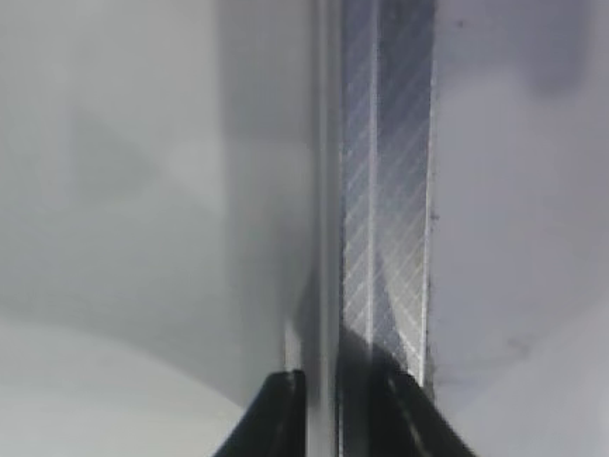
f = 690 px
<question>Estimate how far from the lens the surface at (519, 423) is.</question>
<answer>125 millimeters.</answer>
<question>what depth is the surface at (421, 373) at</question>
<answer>119 millimeters.</answer>
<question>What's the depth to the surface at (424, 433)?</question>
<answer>92 millimeters.</answer>
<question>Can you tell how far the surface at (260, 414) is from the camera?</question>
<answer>99 millimeters.</answer>
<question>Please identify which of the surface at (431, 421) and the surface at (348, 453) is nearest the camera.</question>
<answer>The surface at (431, 421).</answer>
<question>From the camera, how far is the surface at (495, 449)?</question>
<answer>124 millimeters.</answer>
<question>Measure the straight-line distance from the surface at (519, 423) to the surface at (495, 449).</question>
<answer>6 millimeters.</answer>
